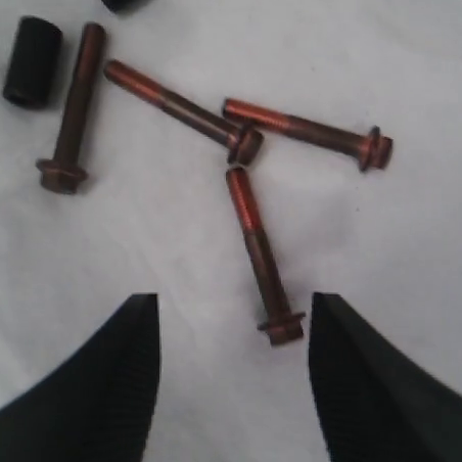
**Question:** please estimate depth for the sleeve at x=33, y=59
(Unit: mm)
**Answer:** 183

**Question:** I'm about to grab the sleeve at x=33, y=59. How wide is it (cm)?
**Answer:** 1.7

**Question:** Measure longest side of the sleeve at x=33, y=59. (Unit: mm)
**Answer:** 33

